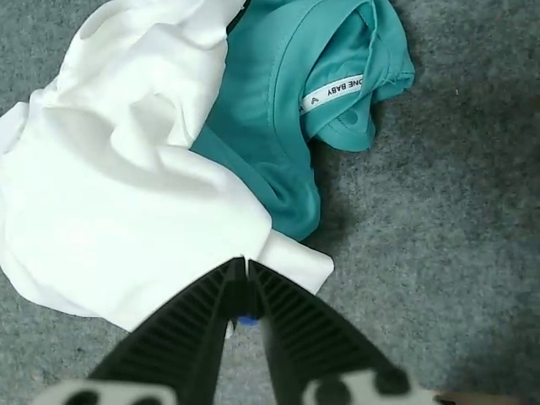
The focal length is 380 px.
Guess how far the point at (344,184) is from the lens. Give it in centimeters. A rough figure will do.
roughly 27 cm
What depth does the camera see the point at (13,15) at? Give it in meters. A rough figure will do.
roughly 0.34 m
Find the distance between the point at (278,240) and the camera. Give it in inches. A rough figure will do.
roughly 8 in
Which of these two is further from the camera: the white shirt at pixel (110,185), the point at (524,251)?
the point at (524,251)
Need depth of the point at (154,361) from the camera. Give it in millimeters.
roughly 83 mm
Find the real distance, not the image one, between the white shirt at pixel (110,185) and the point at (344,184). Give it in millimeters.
roughly 157 mm
